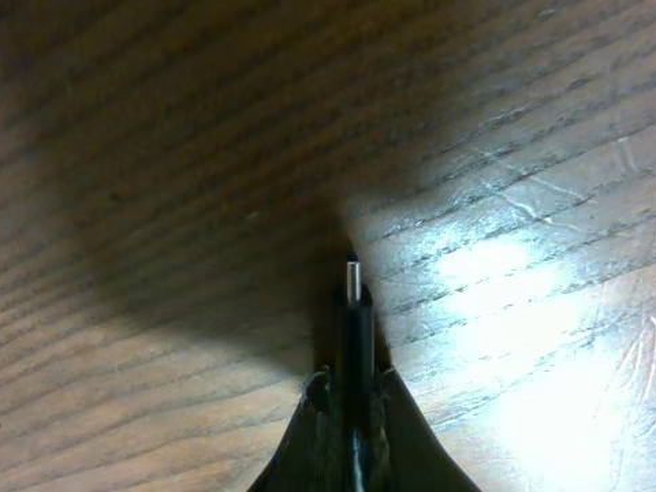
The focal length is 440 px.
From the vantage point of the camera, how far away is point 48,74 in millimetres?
63

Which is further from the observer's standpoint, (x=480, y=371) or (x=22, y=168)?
(x=480, y=371)

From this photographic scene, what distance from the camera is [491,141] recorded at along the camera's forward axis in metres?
0.066

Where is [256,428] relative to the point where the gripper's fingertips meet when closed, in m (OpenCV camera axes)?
(-0.020, 0.008, 0.009)

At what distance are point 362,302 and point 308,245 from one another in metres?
0.015

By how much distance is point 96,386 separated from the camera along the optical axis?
98 millimetres

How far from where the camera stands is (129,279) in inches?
3.22

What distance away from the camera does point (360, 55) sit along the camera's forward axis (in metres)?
0.060

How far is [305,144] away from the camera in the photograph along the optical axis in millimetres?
67

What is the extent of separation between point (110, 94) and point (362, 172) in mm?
38

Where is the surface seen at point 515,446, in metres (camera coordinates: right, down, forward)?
(0.046, 0.049, 0.107)

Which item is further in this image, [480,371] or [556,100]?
[480,371]

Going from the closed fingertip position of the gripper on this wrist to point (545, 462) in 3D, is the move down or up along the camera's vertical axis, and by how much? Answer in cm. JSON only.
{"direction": "down", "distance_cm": 2.1}

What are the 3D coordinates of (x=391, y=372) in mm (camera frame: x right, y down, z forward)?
(13, 26, 93)

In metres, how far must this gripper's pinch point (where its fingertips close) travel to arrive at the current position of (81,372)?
0.056

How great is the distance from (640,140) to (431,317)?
0.045 metres

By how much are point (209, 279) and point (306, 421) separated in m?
0.030

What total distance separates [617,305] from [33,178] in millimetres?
105

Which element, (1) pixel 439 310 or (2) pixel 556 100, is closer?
(2) pixel 556 100

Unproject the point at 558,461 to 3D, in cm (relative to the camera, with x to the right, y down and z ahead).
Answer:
(5.9, 5.5, 11.0)

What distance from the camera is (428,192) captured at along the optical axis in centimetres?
7.1

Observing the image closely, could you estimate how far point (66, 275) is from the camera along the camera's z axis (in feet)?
0.268

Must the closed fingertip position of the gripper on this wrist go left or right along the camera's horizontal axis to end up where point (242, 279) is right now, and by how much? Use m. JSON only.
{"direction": "left", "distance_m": 0.018}

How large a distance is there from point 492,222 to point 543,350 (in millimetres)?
34

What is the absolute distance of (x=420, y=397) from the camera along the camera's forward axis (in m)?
0.098
